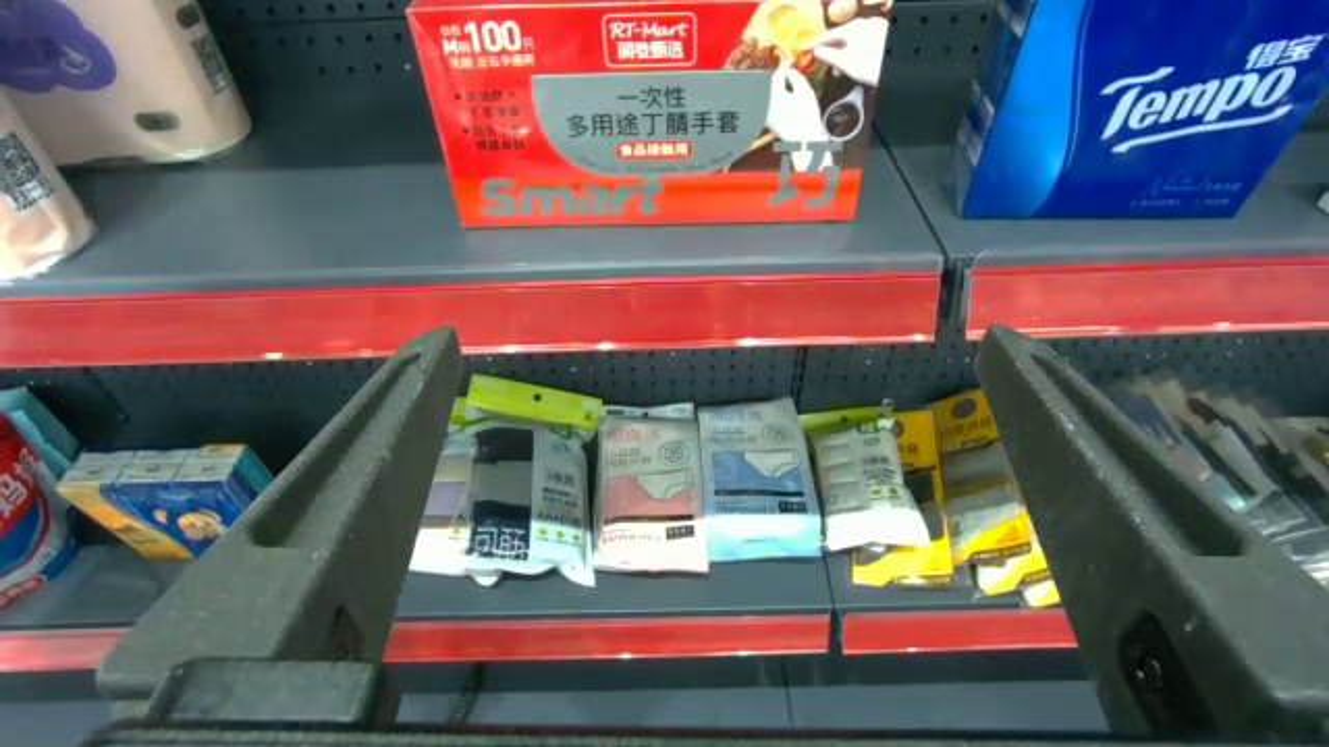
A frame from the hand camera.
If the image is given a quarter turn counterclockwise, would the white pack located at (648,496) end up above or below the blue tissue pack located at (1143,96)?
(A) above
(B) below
(B)
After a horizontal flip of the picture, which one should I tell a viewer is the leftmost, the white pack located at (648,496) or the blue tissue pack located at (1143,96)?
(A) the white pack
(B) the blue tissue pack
(B)
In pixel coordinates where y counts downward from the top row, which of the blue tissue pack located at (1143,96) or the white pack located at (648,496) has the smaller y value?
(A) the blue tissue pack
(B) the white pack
(A)
